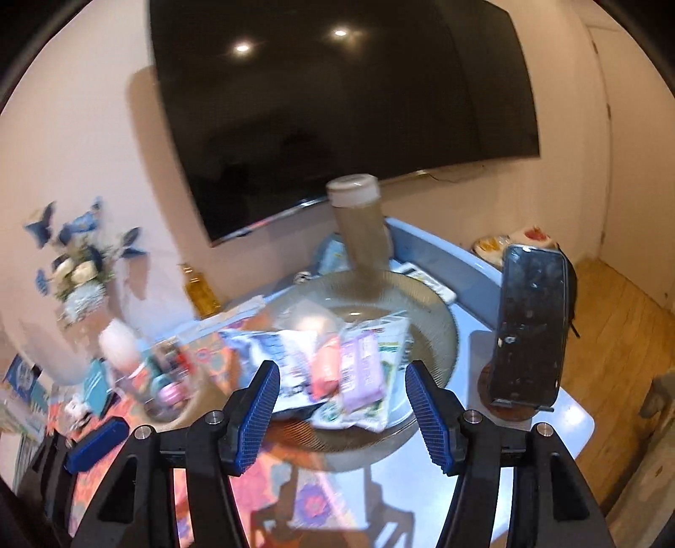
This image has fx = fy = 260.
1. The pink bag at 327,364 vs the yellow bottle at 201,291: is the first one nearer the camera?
yes
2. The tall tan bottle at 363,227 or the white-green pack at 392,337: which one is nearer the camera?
the white-green pack
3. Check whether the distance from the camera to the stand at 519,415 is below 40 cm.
yes
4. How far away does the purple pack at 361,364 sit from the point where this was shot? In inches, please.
around 10.2 in
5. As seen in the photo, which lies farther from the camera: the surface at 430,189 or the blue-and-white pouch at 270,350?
the surface at 430,189
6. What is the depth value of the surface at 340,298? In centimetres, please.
around 40.3 cm
